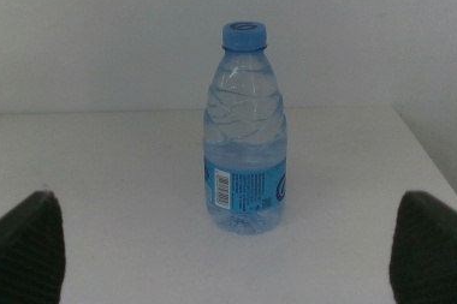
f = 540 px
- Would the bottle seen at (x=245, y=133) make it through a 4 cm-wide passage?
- No
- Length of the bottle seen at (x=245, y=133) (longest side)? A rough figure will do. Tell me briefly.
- The longest visible dimension of the bottle seen at (x=245, y=133) is 16 cm.
